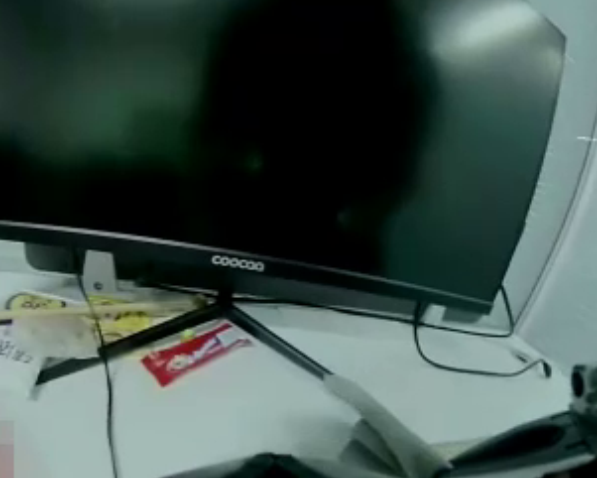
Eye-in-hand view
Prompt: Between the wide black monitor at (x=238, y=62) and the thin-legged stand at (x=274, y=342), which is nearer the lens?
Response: The wide black monitor

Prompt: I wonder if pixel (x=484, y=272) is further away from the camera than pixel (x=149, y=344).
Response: Yes

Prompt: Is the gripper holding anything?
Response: I can't clearly see the gripper holding anything.

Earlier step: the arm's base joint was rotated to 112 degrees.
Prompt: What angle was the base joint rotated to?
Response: 112 degrees

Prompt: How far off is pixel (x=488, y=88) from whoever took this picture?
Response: 272 millimetres

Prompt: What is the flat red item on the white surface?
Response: It looks like a small red packet with a picture on it.

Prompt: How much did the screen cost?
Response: Can't tell from the photo.

